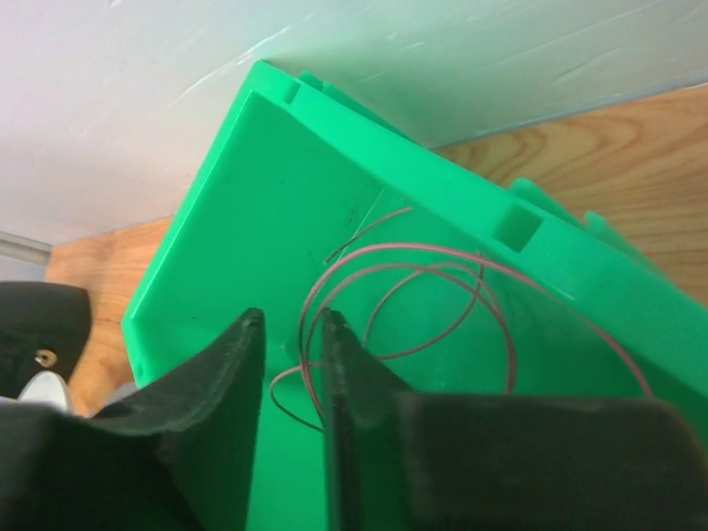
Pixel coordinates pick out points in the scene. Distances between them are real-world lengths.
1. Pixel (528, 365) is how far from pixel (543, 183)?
Around 6.1 centimeters.
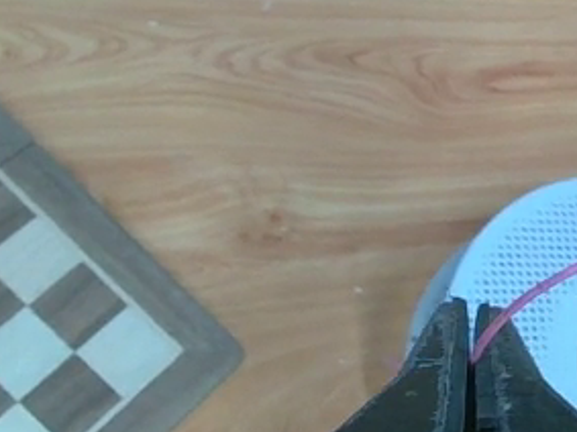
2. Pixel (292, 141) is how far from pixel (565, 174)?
Around 16.6 centimeters.
